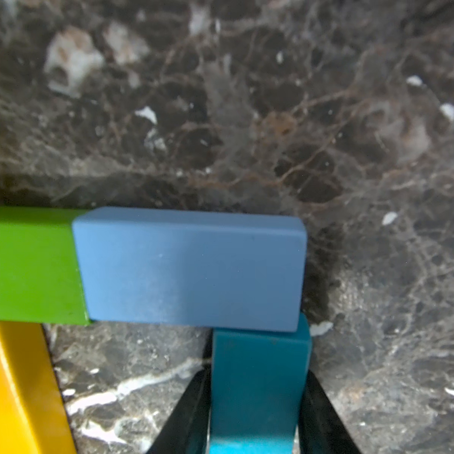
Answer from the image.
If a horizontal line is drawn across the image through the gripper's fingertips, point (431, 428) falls below it.
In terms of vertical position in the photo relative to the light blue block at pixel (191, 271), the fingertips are further down.
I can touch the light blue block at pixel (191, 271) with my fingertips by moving 1.6 cm left, 4.9 cm up and 0.7 cm back.
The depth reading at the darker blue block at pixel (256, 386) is 7.8 cm.
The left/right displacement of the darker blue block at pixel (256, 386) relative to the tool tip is 0.1 cm right.
